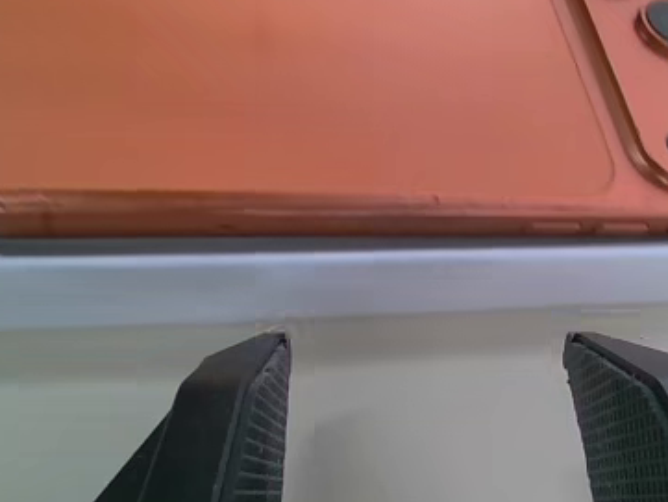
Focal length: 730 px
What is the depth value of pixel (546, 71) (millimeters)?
157 mm

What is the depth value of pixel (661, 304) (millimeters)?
154 mm

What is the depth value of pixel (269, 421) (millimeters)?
91 mm

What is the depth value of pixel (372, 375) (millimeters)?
126 mm

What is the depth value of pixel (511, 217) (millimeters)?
132 mm

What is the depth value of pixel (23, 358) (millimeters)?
117 mm

